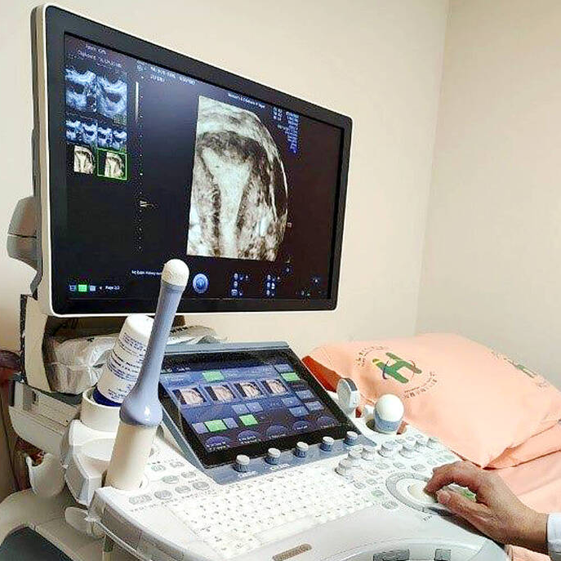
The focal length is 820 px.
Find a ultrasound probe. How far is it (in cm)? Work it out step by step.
Location: (146, 389)
Edges: (120, 489), (178, 260)
Size in pixels = √((178 - 120)² + (489 - 260)²) = 236 px
Actual size ≈ 24.4 cm
Distance = focal length × actual size / size in pixels = 820 × 24.4 / 236 = 84.8 cm
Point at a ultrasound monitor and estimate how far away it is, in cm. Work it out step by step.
Location: (175, 178)
Edges: (35, 108), (338, 259)
Size in pixels = √((338 - 35)² + (259 - 108)²) = 339 px
Actual size ≈ 43.3 cm
Distance = focal length × actual size / size in pixels = 820 × 43.3 / 339 = 104.7 cm
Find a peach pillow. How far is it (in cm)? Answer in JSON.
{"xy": [450, 390], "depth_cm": 163.8}
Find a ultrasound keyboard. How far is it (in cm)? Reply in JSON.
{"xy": [289, 504], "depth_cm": 92.1}
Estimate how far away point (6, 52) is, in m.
1.221
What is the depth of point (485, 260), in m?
2.176
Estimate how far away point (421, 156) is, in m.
2.190
